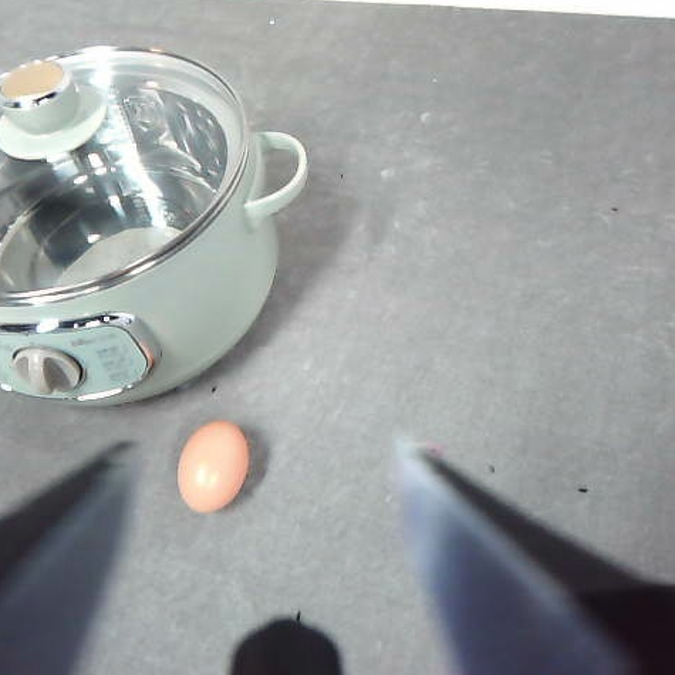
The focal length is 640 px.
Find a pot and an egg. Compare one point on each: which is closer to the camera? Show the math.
Pot: pixel (78, 213), depth ~ 51.1 cm
Egg: pixel (215, 454), depth ~ 39.2 cm
Compare the depths: 39.2 < 51.1
Closer to the camera: egg
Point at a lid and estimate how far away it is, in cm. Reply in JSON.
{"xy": [66, 176], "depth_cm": 48.8}
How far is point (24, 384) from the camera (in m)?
0.39
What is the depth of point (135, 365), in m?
0.39
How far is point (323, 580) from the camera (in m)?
0.38
